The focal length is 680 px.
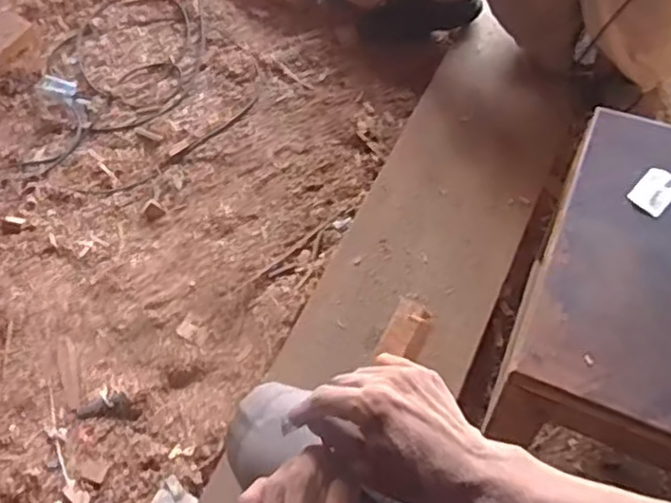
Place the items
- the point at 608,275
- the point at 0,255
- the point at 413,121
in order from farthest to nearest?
the point at 413,121 > the point at 0,255 > the point at 608,275

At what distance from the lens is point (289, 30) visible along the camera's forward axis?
1.608 meters

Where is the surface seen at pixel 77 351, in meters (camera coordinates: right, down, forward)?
(-0.444, 0.170, 1.155)

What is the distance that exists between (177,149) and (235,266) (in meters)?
0.309

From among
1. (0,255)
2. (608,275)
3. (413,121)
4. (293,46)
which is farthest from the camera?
(293,46)

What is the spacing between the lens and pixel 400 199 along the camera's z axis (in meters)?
1.253

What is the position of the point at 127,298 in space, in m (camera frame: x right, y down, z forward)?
(-0.366, 0.080, 1.177)

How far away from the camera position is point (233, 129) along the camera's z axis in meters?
1.395

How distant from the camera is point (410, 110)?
4.634ft

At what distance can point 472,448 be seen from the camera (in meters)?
0.444

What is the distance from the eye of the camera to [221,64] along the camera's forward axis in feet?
4.885

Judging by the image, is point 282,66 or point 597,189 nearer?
point 597,189

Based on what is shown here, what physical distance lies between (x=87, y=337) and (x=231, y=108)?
560 mm

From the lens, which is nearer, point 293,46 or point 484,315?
point 484,315

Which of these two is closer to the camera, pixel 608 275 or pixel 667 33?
pixel 608 275

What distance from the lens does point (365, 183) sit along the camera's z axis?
1.310 m

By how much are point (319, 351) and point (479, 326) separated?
0.878ft

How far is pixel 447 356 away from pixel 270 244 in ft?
1.236

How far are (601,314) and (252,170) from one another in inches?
31.96

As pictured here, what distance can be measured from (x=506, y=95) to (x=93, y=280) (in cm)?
88.0

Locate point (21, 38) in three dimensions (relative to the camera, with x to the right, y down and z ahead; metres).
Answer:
(-0.732, -0.495, 1.489)

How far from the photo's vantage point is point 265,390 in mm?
612

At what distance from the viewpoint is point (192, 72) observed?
1.477 meters
